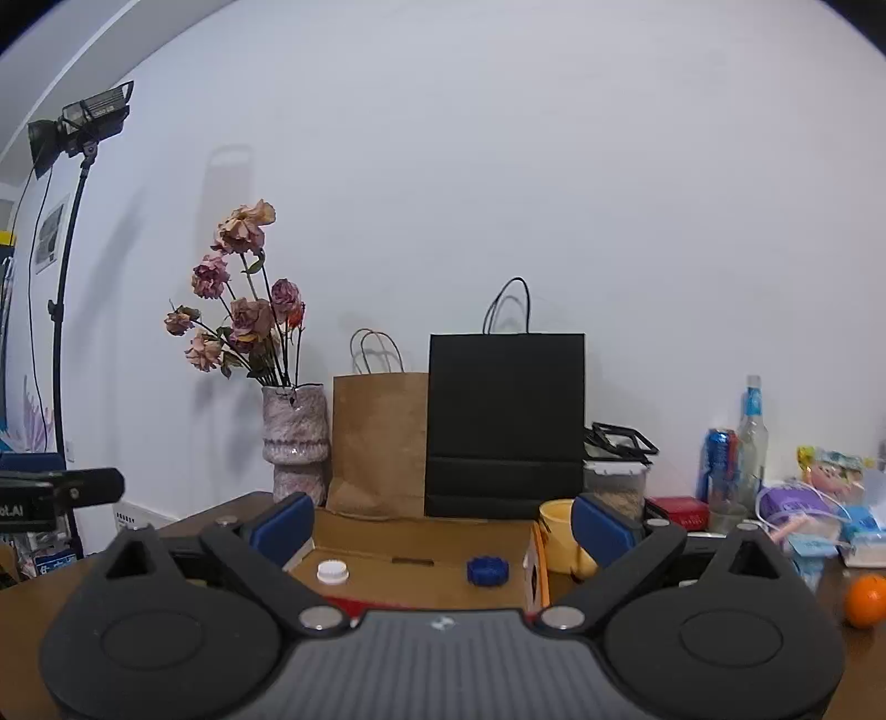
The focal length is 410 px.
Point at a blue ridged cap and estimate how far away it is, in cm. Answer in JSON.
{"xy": [488, 569], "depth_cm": 48.3}
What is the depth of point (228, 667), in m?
0.041
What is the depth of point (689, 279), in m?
0.654
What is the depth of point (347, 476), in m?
0.769
